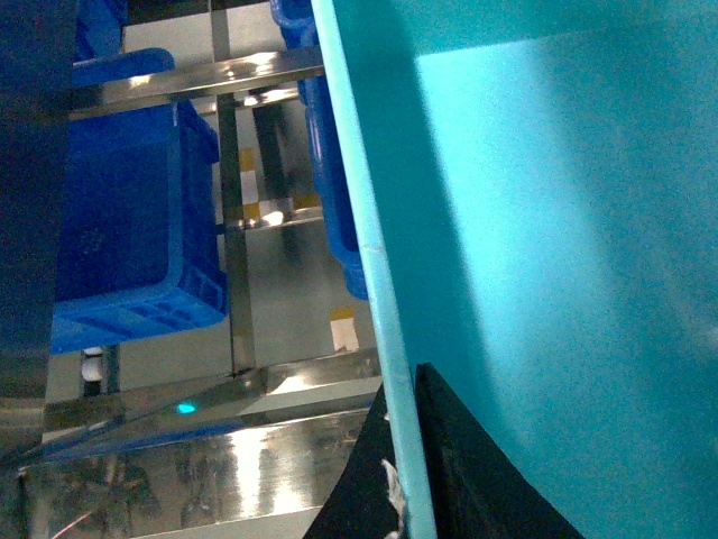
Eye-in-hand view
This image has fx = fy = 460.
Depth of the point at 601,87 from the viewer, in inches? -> 7.4in
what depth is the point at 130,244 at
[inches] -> 24.3in
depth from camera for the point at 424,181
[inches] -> 7.0in
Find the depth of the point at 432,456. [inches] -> 3.1in
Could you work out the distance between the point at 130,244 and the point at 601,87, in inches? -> 23.4in
